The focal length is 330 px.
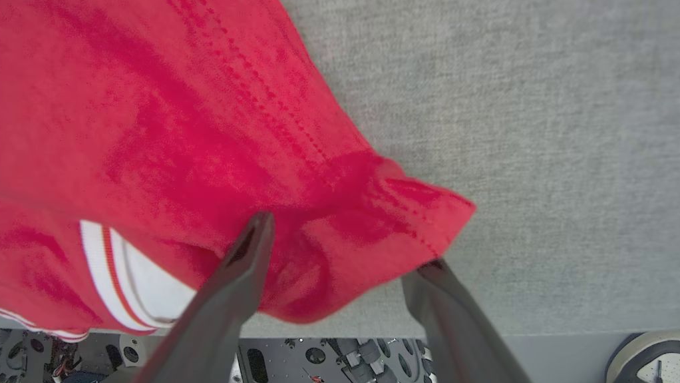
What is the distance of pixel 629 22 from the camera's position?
0.304 feet

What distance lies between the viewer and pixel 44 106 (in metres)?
0.10

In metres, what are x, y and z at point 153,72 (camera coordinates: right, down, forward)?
(-0.057, -0.037, 0.096)

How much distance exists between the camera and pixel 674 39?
0.09 meters

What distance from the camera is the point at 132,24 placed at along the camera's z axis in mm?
90

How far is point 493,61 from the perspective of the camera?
0.10 meters

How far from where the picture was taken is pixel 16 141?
0.320 ft

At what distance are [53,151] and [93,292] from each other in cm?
5.8

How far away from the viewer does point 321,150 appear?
10.2cm

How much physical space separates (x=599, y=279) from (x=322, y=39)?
0.431 ft

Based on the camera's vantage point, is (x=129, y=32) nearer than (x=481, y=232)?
Yes

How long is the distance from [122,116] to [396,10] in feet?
0.30

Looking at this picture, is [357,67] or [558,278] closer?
[357,67]

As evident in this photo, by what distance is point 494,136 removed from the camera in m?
0.11

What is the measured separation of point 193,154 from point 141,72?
2.9 cm

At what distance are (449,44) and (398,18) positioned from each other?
1.7 cm

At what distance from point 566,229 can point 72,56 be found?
17.4 centimetres

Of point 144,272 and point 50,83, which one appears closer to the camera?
point 50,83

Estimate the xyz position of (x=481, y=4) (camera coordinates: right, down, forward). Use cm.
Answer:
(3.9, -5.2, 9.2)

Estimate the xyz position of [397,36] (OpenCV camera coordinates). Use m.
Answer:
(0.017, -0.045, 0.096)

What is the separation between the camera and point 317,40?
0.10 metres
